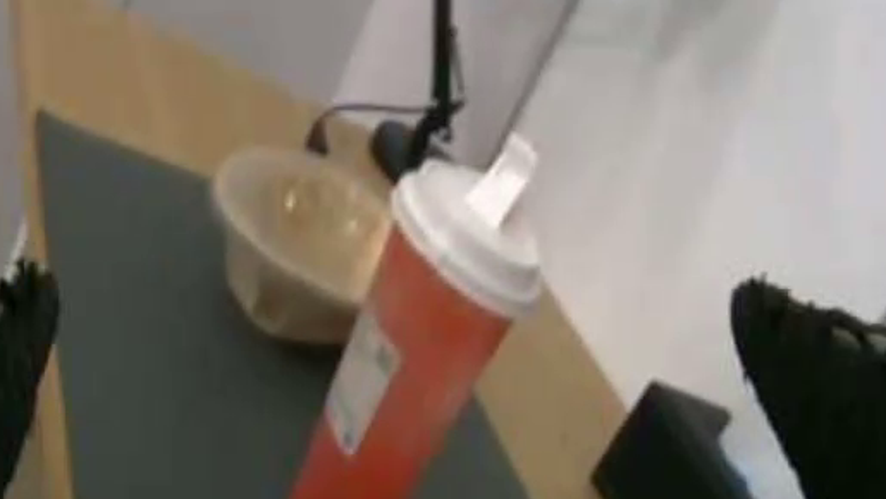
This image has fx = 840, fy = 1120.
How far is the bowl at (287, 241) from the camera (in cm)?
67.6
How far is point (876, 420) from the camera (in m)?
0.097
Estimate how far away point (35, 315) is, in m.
0.120
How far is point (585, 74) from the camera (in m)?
1.108
